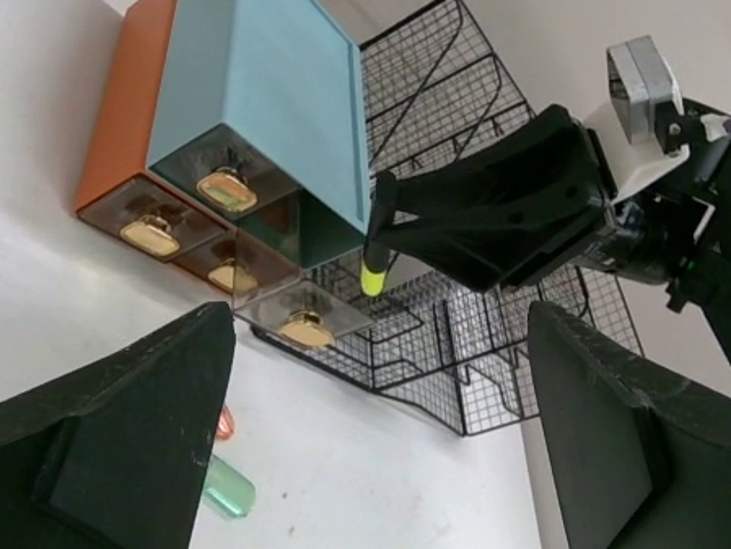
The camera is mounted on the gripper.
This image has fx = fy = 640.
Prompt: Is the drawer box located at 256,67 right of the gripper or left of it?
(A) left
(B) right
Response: (A) left

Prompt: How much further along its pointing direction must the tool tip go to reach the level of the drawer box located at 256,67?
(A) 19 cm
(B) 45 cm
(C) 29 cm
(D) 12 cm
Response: (C) 29 cm

